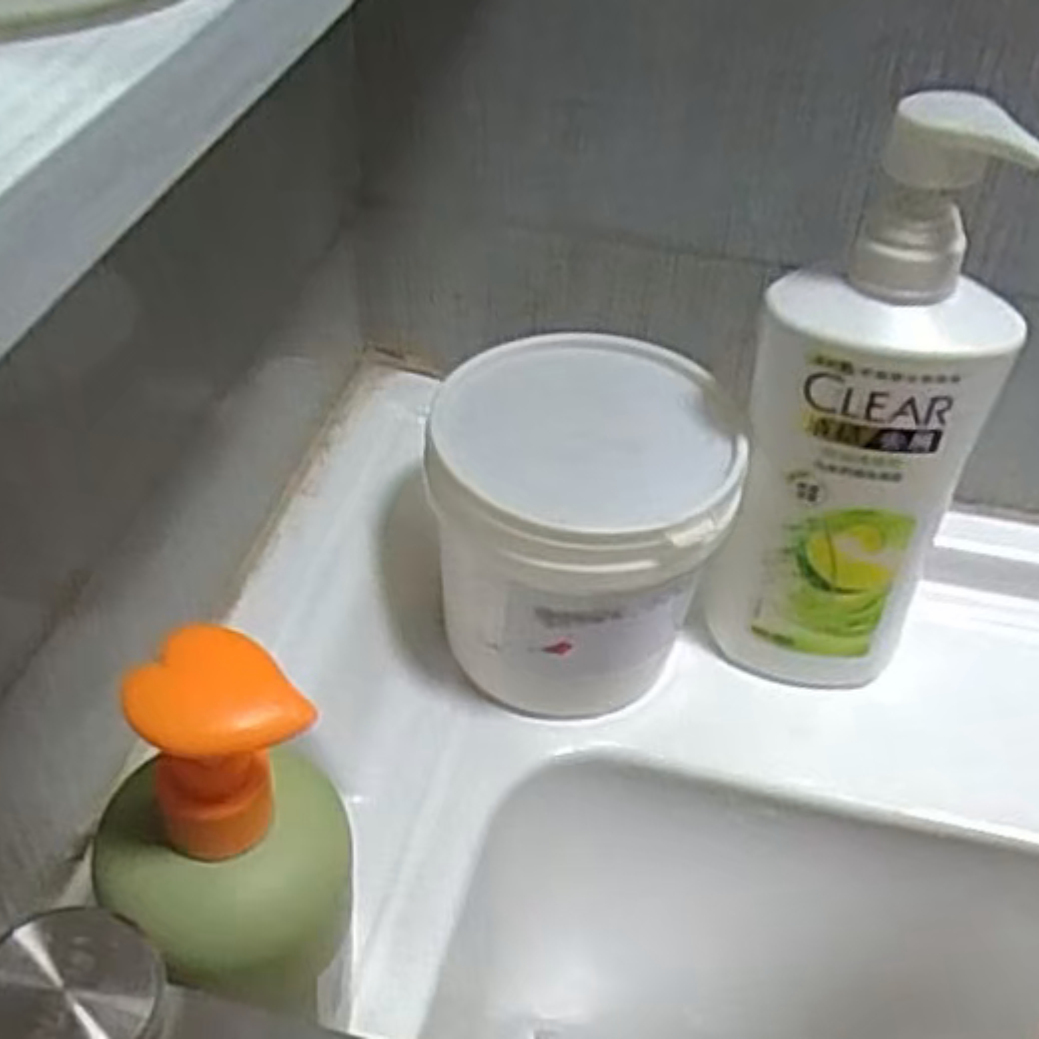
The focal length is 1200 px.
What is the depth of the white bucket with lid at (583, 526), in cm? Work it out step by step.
Endpoints: (578, 331), (578, 719)
Real size: about 16.7 cm
Apparent size = 719 - 331 = 388 px
Distance = focal length * real size / apparent size = 1200 * 16.7 / 388 = 51.6 cm
